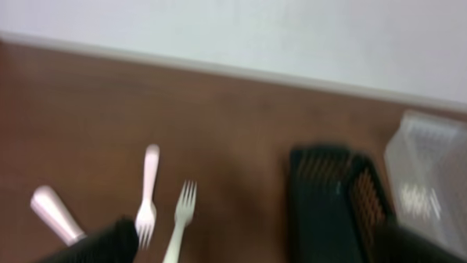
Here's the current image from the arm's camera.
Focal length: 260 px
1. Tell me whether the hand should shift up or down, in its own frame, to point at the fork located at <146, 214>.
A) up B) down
B
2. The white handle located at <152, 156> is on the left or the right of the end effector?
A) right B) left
B
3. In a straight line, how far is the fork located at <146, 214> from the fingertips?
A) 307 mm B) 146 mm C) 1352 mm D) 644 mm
A
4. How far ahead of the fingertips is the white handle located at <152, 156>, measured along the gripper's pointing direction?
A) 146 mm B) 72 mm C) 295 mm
C
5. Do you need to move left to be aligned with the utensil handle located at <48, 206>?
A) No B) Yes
B
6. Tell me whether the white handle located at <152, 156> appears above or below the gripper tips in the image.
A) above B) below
A
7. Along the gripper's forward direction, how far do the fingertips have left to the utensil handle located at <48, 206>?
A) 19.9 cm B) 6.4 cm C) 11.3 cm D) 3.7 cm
A
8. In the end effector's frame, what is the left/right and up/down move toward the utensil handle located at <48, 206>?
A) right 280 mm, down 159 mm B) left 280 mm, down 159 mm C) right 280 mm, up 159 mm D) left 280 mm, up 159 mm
B
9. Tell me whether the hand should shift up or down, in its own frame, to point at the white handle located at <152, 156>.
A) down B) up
A
